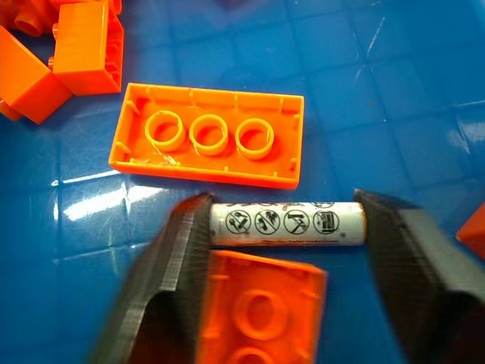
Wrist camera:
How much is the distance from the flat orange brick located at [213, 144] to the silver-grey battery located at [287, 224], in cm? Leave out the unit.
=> 4.1
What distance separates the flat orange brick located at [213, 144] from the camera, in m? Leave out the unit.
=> 0.114
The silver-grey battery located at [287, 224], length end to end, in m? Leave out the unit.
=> 0.048
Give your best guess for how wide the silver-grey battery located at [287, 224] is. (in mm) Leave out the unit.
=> 13
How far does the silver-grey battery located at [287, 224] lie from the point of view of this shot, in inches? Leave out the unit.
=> 3.8
